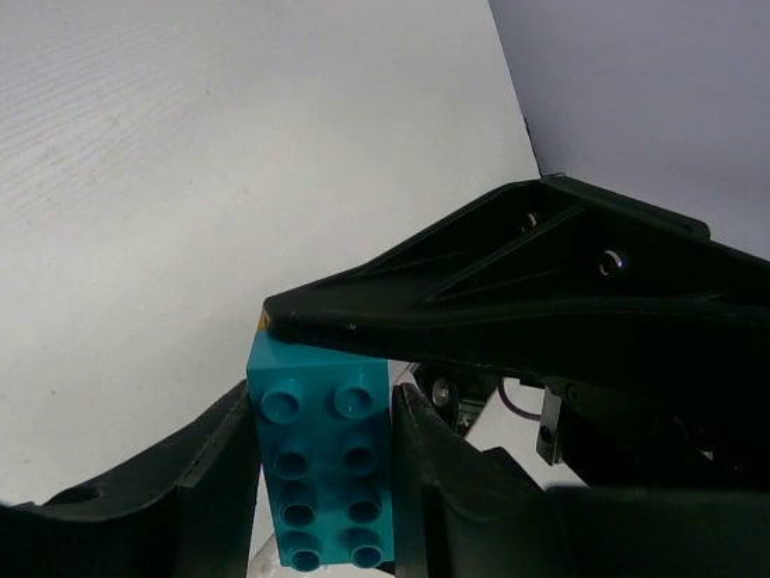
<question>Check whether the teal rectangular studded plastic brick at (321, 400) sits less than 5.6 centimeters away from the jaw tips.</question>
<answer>Yes</answer>
